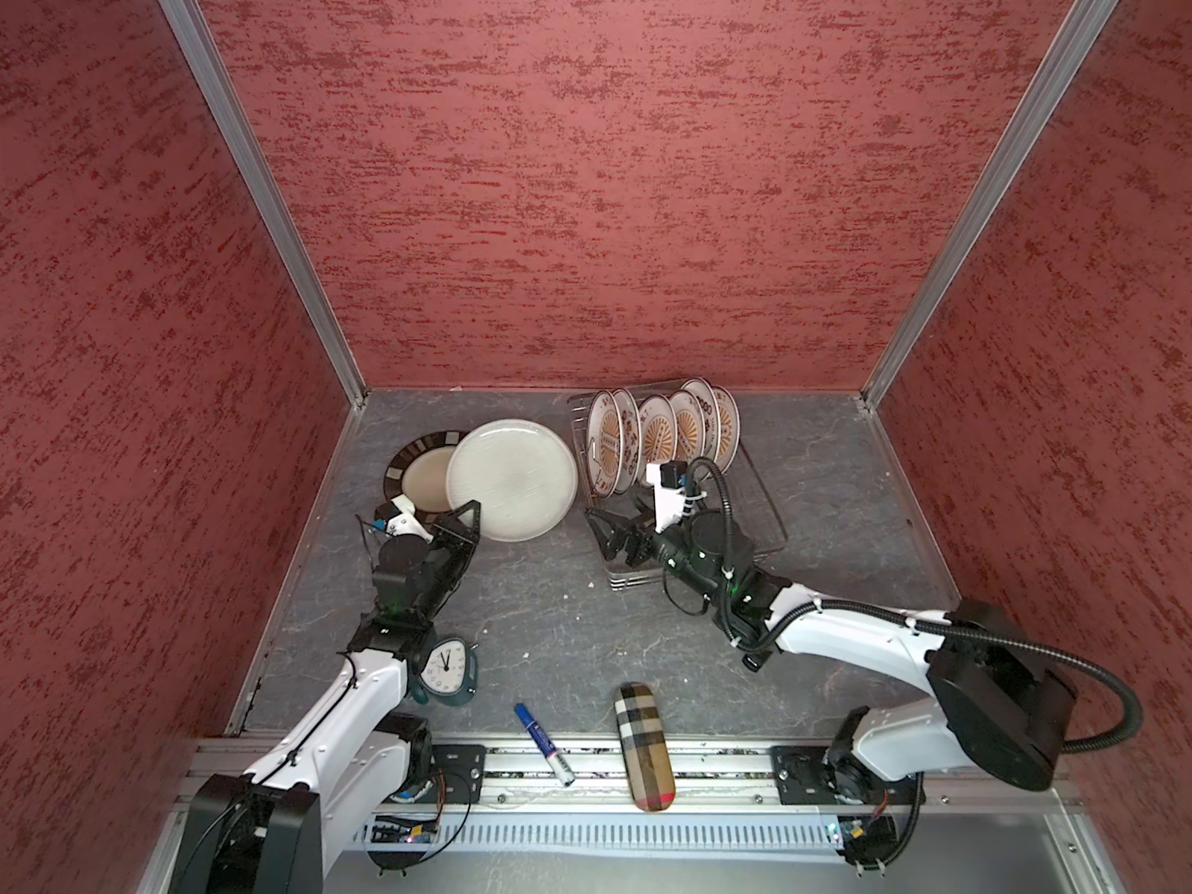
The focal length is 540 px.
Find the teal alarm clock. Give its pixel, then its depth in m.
(468, 693), 0.796 m
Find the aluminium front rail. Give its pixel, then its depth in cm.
(700, 773), 76.5 cm
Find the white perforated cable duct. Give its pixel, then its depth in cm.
(459, 832), 70.6 cm
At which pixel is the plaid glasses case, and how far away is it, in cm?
(647, 758), 73.5 cm
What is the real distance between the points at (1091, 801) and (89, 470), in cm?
132.5
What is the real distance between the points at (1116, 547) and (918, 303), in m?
0.567
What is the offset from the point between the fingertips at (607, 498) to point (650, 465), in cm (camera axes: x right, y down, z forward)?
5.4, -5.1, -8.4
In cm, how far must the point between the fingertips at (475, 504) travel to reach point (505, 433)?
12.7
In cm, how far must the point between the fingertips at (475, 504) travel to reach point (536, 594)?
20.7
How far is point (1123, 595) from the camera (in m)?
0.687
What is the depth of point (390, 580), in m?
0.611
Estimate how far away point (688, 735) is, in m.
0.800
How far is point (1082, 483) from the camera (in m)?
0.743
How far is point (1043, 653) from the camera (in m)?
0.414
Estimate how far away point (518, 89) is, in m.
0.797
